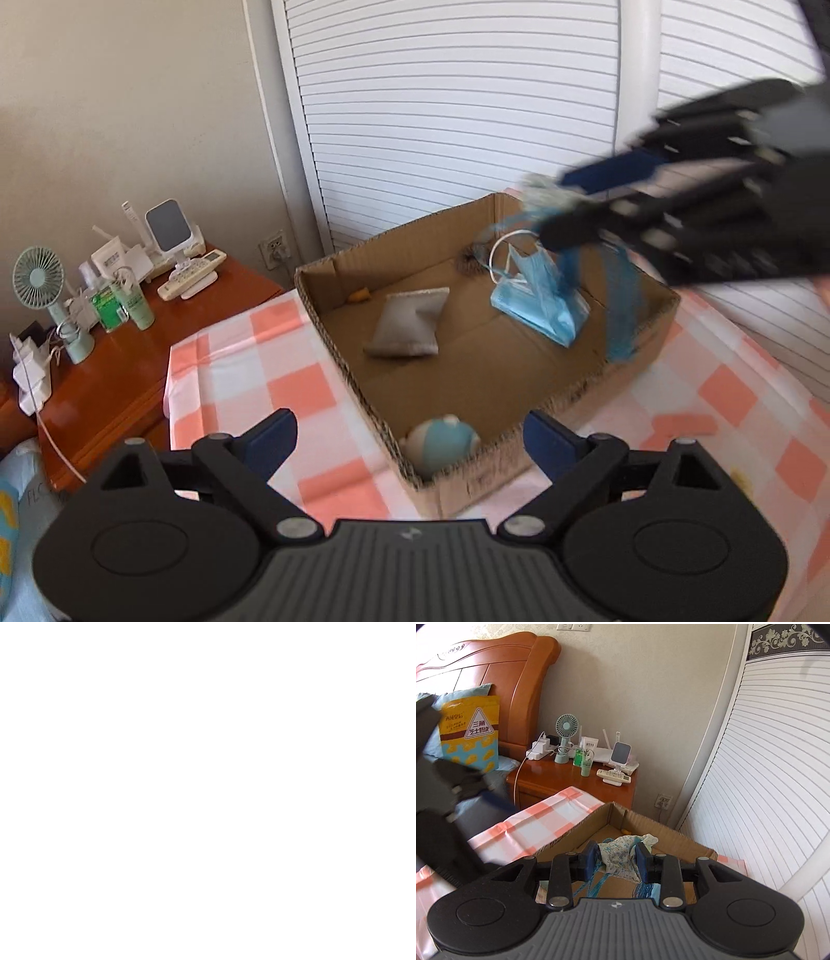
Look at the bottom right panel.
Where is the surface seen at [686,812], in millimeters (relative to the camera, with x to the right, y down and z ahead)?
(381, 60, 1026)

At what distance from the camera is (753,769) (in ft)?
1.651

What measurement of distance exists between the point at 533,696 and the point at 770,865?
3.300 feet

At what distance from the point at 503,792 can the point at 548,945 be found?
0.760 m

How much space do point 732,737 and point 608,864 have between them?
31.27 inches

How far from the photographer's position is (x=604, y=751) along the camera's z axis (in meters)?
0.887

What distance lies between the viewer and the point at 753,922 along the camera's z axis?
3.9 centimetres

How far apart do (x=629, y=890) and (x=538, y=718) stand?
0.949 metres

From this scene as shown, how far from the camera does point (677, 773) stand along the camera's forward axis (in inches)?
38.64

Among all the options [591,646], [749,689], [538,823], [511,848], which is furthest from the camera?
[591,646]

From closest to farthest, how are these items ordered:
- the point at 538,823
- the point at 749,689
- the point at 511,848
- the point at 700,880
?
the point at 700,880
the point at 511,848
the point at 538,823
the point at 749,689

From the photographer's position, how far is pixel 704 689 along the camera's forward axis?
0.729 meters

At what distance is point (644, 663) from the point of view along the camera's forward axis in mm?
711

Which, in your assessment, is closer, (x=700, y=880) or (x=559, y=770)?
(x=700, y=880)

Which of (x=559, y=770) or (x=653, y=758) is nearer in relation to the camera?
(x=559, y=770)

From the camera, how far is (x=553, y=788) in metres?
0.638

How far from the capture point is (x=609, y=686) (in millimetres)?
792

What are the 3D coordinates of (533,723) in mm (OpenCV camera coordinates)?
(-388, -358, 775)

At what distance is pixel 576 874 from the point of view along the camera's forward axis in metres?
0.092

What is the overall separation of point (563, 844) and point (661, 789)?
82.4 centimetres

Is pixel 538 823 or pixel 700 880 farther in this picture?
pixel 538 823

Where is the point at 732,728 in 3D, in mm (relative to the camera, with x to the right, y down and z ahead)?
(493, -315, 675)

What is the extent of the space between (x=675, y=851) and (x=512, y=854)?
0.335m
